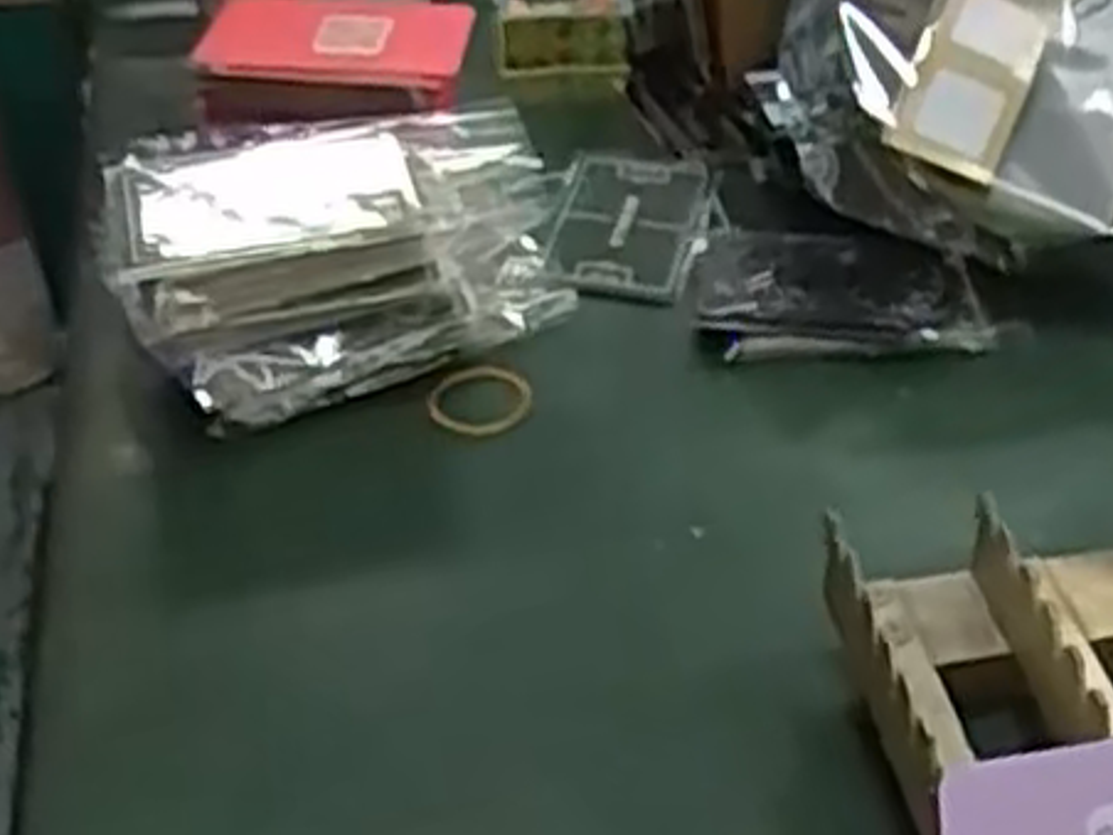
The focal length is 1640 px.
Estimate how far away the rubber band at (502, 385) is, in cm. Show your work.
Opposite edges: (425, 400), (533, 400)
True size ≈ 3.5 cm
Size in pixels = 533 − 425 = 108 px
Depth = focal length × true size / size in pixels = 1640 × 3.5 / 108 = 53.1 cm
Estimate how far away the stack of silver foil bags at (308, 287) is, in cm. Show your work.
Opposite edges: (100, 273), (554, 200)
True size ≈ 15.1 cm
Size in pixels = √((554 − 100)² + (273 − 200)²) = 460 px
Depth = focal length × true size / size in pixels = 1640 × 15.1 / 460 = 53.8 cm
